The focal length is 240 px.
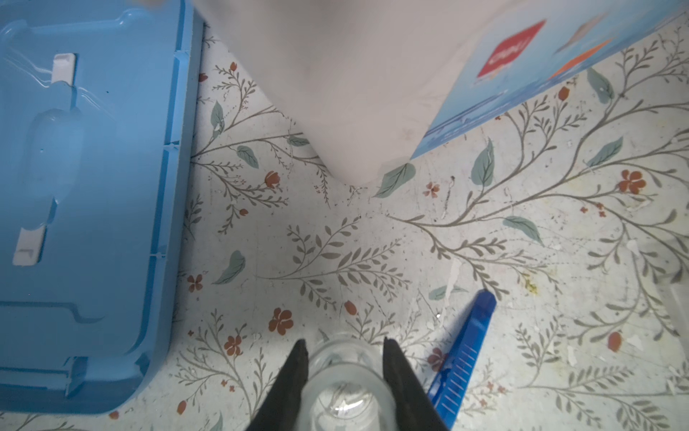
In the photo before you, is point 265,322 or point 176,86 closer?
point 265,322

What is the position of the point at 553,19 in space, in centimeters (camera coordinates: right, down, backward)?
(5.7, -5.0, -6.6)

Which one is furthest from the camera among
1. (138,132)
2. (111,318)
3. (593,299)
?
(138,132)

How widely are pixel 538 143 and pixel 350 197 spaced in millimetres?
132

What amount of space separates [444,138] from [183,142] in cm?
17.9

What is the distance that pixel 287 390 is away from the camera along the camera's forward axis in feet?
0.225

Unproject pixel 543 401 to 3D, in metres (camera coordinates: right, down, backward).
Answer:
(0.117, 0.102, -0.143)

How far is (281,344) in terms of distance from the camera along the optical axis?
6.35 inches

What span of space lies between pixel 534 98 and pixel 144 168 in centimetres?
28.9

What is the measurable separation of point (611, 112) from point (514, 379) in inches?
6.95

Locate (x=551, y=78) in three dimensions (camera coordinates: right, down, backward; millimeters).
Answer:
(112, -70, -131)

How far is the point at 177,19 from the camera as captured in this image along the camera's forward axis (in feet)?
0.667

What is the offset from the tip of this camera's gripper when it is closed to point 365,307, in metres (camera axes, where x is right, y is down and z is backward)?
(0.014, 0.006, -0.066)

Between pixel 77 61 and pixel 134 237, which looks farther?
pixel 77 61

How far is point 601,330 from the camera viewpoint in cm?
14.5

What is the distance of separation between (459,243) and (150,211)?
221 millimetres

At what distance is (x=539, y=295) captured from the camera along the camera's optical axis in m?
0.151

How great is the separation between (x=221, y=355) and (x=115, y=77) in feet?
0.740

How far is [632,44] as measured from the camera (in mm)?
166

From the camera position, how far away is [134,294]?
0.170 metres

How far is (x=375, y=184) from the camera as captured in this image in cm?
17.1

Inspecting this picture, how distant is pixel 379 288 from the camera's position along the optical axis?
16.1 cm

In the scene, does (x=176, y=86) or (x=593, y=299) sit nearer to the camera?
(x=593, y=299)

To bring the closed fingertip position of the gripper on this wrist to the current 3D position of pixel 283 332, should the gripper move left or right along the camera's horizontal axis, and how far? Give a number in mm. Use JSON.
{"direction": "left", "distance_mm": 40}

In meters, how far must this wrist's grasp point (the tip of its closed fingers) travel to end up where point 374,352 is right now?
0.070

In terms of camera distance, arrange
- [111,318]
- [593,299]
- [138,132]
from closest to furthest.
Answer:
[593,299] → [111,318] → [138,132]

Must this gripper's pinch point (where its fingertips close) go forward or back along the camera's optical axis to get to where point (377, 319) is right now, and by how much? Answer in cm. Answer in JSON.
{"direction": "forward", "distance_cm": 6.4}
